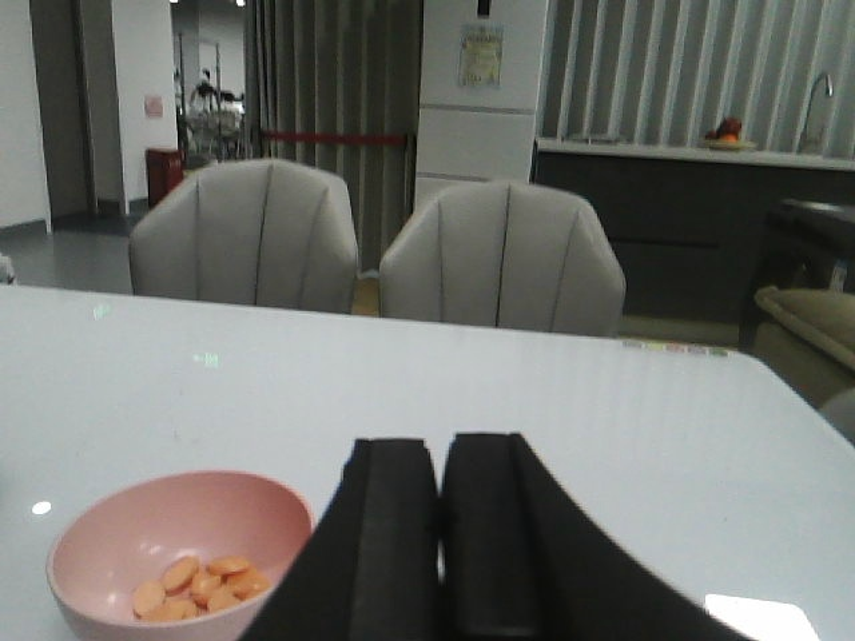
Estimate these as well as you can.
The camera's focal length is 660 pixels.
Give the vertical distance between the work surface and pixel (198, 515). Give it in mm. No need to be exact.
32 millimeters
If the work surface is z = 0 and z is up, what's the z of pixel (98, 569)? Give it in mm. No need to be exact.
28 millimeters
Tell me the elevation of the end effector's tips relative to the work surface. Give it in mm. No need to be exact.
222 millimeters
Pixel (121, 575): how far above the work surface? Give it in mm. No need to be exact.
17 millimeters
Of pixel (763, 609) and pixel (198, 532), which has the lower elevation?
pixel (763, 609)
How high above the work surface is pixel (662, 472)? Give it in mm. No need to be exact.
0 millimeters
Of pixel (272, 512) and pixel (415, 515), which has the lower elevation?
pixel (272, 512)
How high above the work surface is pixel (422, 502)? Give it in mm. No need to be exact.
232 millimeters
